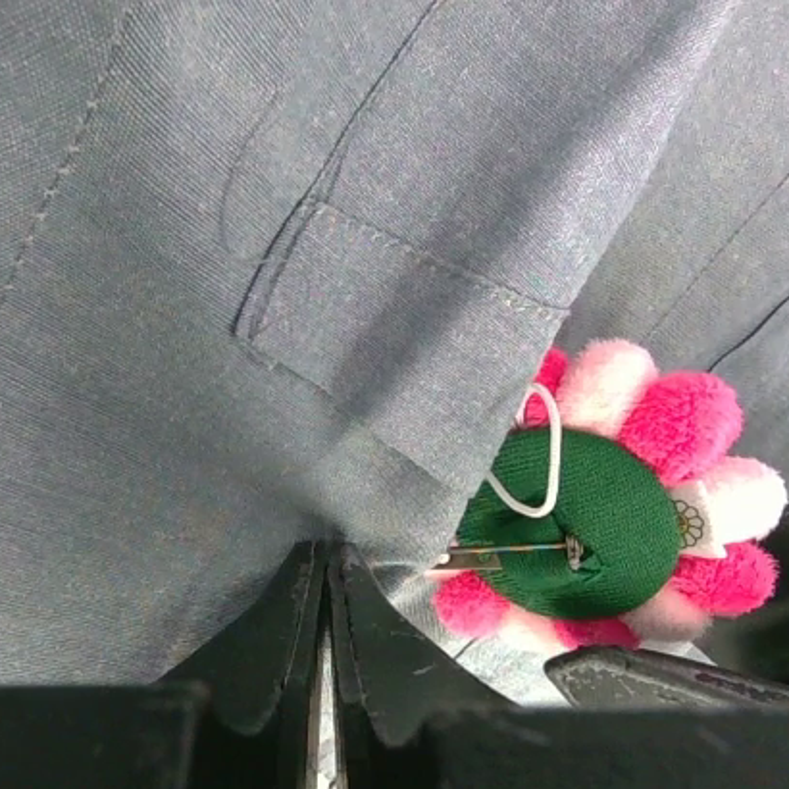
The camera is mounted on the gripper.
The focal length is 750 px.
[request] Which side of the pocket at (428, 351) needs a block so the round plush flower brooch can't slide sideways into it, left or right, from the camera's view?
[reply] right
[request] Scanning the image left to right, which of the pocket or the round plush flower brooch would the arm reach last?
[reply] the round plush flower brooch
[request] Suppose the image is rotated 180 degrees. Which of the round plush flower brooch or the pocket would end up nearer the top edge?
[reply] the round plush flower brooch
